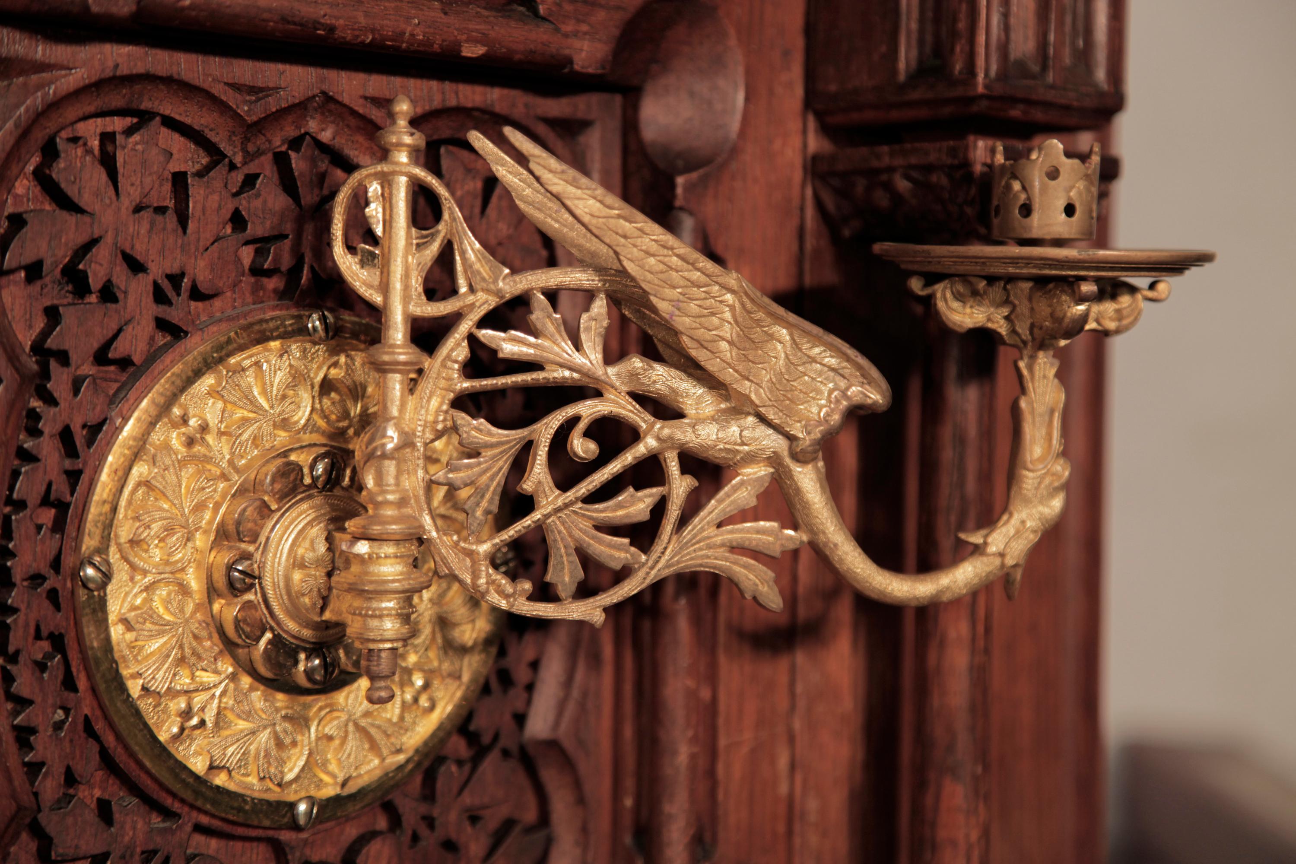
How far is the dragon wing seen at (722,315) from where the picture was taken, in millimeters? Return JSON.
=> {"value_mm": 547}
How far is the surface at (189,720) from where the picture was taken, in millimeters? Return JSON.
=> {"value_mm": 555}
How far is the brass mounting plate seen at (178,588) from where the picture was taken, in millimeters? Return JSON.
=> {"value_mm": 551}
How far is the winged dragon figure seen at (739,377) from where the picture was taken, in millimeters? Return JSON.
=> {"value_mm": 551}
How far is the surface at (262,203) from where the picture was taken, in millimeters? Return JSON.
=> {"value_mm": 558}
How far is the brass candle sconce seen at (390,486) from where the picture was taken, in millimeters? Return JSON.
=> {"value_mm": 529}
